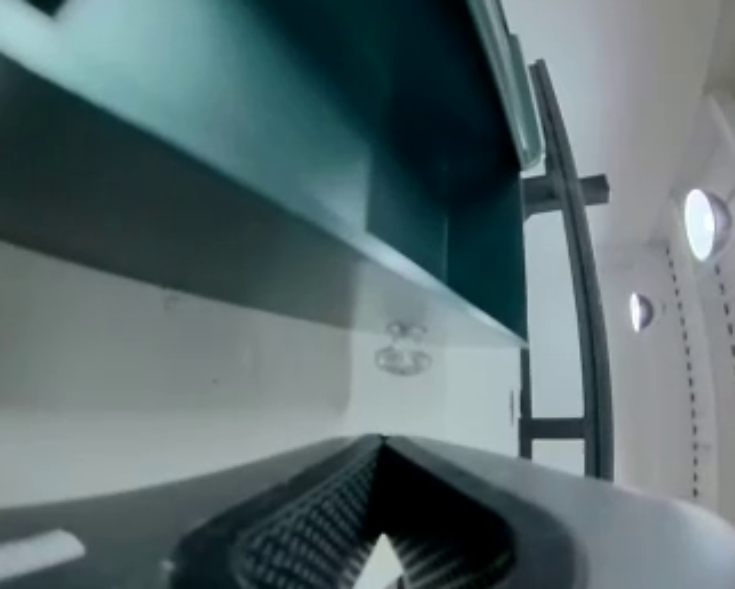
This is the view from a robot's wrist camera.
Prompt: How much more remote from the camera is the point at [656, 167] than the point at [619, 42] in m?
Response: 0.96 m

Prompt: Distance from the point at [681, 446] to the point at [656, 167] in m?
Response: 3.56 m

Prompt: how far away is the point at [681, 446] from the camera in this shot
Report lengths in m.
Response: 3.28 m

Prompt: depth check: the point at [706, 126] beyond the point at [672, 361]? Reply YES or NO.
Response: NO

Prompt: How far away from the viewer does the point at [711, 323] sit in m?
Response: 2.63 m

